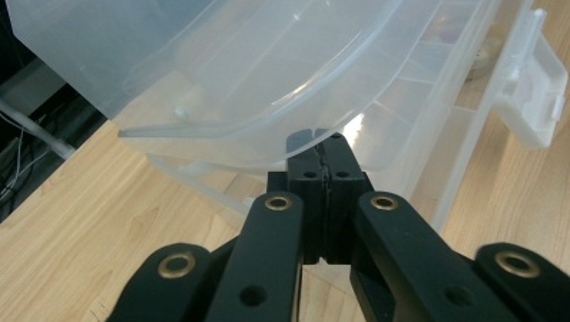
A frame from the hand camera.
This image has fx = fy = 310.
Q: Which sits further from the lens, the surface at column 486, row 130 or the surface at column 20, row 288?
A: The surface at column 20, row 288
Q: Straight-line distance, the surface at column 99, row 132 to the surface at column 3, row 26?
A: 152.7 cm
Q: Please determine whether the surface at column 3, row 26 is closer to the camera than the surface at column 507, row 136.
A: No
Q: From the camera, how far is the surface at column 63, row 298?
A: 27.9 cm
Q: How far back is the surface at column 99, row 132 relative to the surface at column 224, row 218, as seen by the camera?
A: 13.1 cm
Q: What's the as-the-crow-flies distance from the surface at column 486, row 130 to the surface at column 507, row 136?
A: 1.6 cm
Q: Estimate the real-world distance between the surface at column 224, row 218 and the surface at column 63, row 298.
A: 16.0 cm
